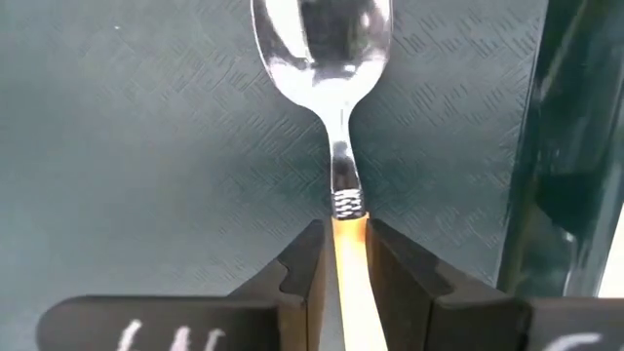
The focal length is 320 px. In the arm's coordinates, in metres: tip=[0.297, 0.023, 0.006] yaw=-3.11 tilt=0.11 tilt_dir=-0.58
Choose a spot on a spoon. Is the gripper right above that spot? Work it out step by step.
Spoon: at (327, 58)
Spot straight below the gripper: (342, 229)
Gap right in the image ≈ -0.006 m
Gap up in the image ≈ 0.056 m
Image right, in the arm's axes = (cos(yaw), sin(yaw)) = (cos(-3.11), sin(-3.11)) = (-1.000, -0.032)
Image up, in the arm's axes = (-sin(yaw), cos(yaw)) = (0.032, -1.000)
Move = gap right × image right + gap up × image up = -0.006 × (-1.000, -0.032) + 0.056 × (0.032, -1.000) = (0.008, -0.056) m
New position = tip + move = (0.297, 0.023) + (0.008, -0.056) = (0.305, -0.033) m
Distance to move = √(0.008² + (-0.056)²) = 0.057 m
Lined up (within 0.02 m)? 0.057 ≥ 0.02, so no
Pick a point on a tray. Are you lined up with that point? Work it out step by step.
Tray: at (146, 146)
Spot straight below the gripper: (342, 229)
Gap right in the image ≈ -0.070 m
Gap up in the image ≈ 0.027 m
Image right, in the arm's axes = (cos(yaw), sin(yaw)) = (cos(-3.11), sin(-3.11)) = (-1.000, -0.032)
Image up, in the arm's axes = (-sin(yaw), cos(yaw)) = (0.032, -1.000)
Move = gap right × image right + gap up × image up = -0.070 × (-1.000, -0.032) + 0.027 × (0.032, -1.000) = (0.071, -0.025) m
New position = tip + move = (0.297, 0.023) + (0.071, -0.025) = (0.368, -0.002) m
Distance to move = √(0.071² + (-0.025)²) = 0.075 m
Lined up (within 0.02 m)? 0.075 ≥ 0.02, so no
